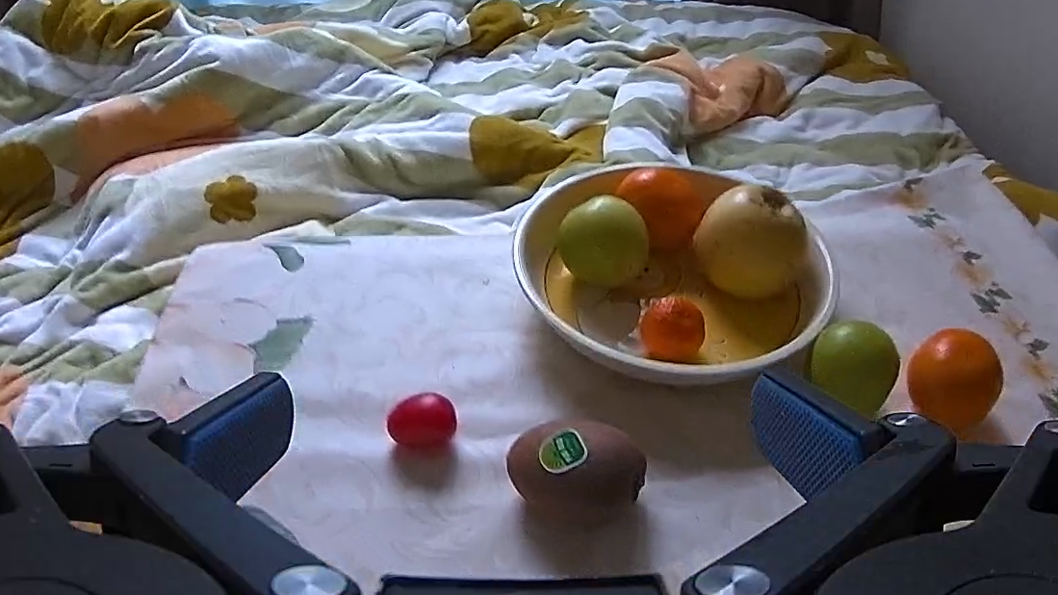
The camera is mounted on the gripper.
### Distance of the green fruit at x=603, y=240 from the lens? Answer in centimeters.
41.7 centimeters

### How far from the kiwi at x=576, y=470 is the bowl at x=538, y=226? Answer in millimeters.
189 millimeters

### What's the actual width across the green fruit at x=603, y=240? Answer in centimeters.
5.3 centimeters

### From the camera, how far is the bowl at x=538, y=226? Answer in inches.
17.9 inches

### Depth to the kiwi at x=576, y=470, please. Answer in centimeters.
29.5 centimeters

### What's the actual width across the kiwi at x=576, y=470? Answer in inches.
2.4 inches

